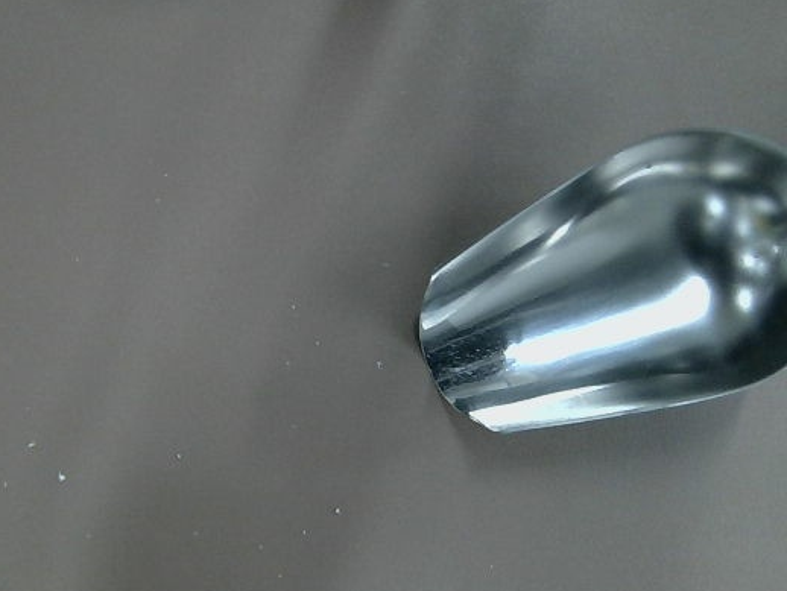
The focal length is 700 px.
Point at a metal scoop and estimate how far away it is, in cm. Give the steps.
Position in the image: (605, 338)
Endpoints: (590, 169), (629, 412)
Apparent span = sqrt((629 - 590)^2 + (412 - 169)^2) = 246 px
Actual span ≈ 9.6 cm
Distance from the camera = focal length * actual span / apparent span = 700 * 9.6 / 246 = 27.3 cm
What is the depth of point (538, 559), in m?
0.282
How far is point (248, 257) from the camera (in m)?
0.306
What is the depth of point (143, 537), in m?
0.296
